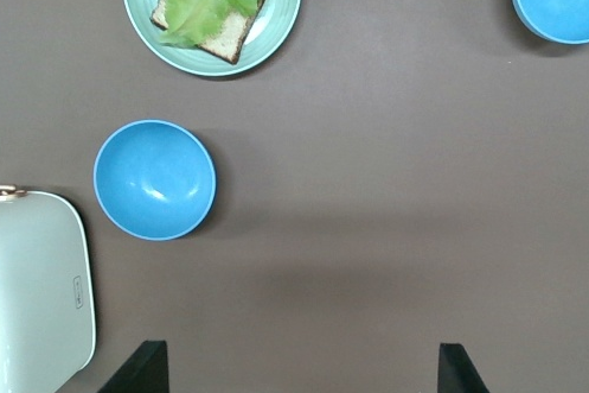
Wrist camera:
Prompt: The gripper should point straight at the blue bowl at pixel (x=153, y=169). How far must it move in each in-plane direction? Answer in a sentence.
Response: Along its own axes, the gripper should go toward the blue bowl at pixel (x=153, y=169) by 20.4cm left and 4.1cm up.

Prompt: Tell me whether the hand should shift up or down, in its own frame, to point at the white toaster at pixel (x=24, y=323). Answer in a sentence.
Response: In the gripper's own frame, the vertical direction toward the white toaster at pixel (x=24, y=323) is down.

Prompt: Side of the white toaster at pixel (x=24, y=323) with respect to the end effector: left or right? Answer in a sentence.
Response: From the hand's current position, the white toaster at pixel (x=24, y=323) is to the left.

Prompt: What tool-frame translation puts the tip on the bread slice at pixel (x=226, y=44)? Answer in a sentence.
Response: Measured from the fingertips in the gripper frame, the bread slice at pixel (x=226, y=44) lies 11.1cm left, 18.2cm up and 36.9cm forward.

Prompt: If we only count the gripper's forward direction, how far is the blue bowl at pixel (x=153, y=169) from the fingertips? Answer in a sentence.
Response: The gripper's remaining advance to be level with the blue bowl at pixel (x=153, y=169) is 38.2cm.

